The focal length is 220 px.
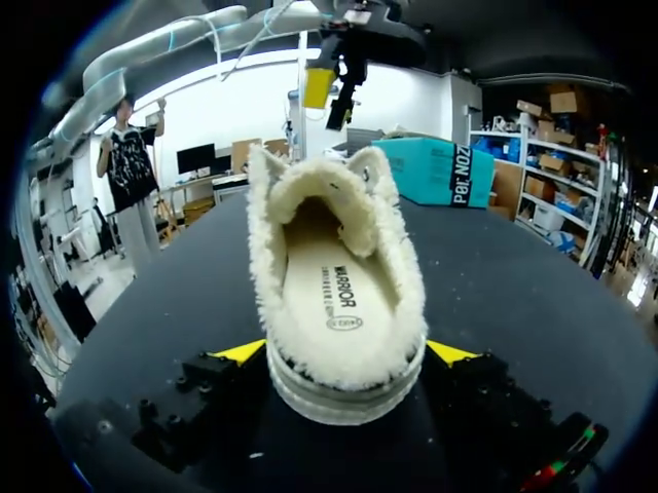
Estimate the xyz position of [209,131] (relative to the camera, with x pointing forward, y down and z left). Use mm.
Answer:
(2316, -1950, 1995)

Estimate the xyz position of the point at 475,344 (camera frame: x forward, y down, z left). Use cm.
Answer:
(11.4, 5.3, -8.6)

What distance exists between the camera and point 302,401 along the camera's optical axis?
60 millimetres

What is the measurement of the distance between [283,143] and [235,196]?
128.3cm

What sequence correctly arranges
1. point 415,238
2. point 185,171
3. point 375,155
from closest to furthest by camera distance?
point 375,155, point 415,238, point 185,171

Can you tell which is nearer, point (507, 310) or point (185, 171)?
point (507, 310)

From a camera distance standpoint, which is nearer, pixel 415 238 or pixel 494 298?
pixel 494 298

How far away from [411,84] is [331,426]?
4.27 m

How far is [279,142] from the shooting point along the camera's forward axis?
5.067ft

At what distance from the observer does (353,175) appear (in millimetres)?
108

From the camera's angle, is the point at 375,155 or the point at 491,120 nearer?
the point at 375,155

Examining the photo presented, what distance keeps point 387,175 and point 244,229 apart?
25.2 centimetres

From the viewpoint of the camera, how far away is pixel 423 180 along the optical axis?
40.7cm

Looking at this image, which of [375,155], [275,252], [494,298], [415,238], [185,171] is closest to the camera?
[275,252]

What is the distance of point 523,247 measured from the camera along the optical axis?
26.0cm

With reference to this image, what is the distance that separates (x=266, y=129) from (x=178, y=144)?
4.802ft

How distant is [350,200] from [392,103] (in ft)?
12.42

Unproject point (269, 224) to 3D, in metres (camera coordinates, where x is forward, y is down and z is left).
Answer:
(0.100, -0.019, 0.036)

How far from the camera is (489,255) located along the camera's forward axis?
0.747 ft

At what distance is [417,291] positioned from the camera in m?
0.09

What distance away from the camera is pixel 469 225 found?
329 millimetres

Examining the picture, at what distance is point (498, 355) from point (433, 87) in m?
4.49

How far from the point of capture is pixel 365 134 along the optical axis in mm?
2681
